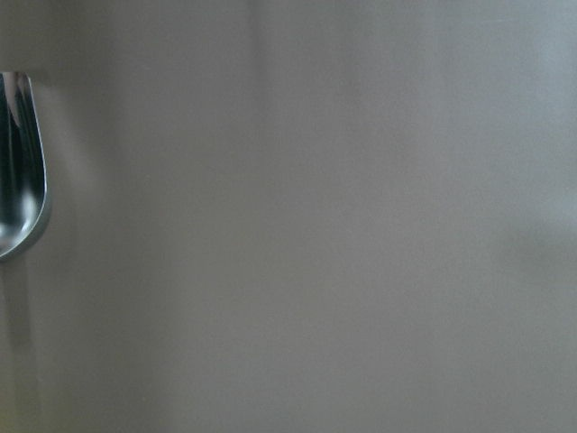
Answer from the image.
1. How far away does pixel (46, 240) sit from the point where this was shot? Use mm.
328 mm
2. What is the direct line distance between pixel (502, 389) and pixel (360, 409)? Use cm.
12.3 cm
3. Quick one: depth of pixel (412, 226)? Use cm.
34.3 cm
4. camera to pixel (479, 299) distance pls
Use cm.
34.9 cm
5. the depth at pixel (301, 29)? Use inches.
13.1 in
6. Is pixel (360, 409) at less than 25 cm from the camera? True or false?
false
